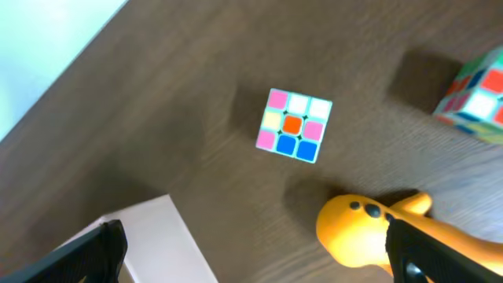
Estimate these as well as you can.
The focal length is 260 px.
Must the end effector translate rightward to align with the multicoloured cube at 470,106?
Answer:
Yes
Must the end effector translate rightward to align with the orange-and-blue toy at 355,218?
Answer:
Yes
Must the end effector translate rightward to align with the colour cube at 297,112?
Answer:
Yes
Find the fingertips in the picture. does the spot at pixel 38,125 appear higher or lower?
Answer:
Higher
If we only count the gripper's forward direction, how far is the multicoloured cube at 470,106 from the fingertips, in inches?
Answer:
4.5in
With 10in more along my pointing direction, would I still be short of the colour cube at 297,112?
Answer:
No
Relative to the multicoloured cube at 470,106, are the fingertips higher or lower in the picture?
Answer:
Lower
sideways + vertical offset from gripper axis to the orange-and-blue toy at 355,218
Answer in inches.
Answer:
3.4in to the right, 2.9in down
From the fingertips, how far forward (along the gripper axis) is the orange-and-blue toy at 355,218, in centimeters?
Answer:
9.1cm
